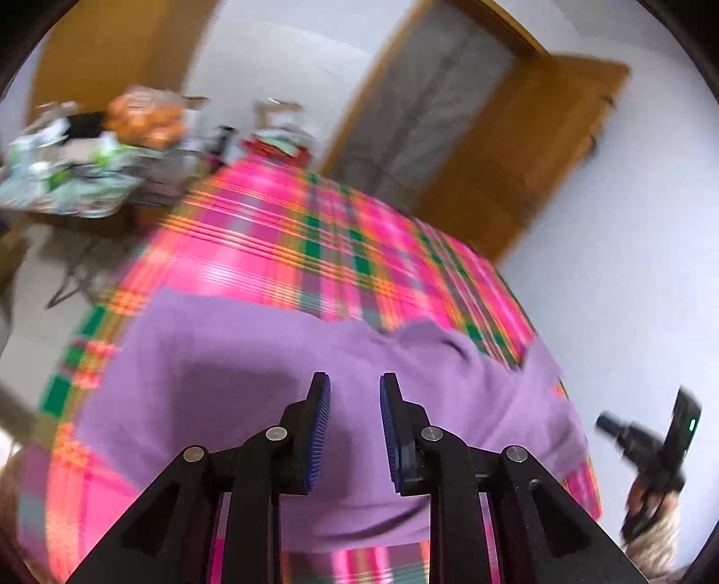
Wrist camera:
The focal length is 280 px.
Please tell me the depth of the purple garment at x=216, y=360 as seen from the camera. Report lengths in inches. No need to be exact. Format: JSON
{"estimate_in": 7}
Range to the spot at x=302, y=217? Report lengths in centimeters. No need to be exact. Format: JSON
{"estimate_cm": 42}
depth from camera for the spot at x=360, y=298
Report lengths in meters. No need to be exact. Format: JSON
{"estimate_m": 0.34}
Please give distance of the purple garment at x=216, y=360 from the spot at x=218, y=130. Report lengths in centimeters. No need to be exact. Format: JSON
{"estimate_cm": 158}
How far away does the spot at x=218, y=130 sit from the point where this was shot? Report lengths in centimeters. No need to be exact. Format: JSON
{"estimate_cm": 116}
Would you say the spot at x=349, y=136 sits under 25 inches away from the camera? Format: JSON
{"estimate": false}
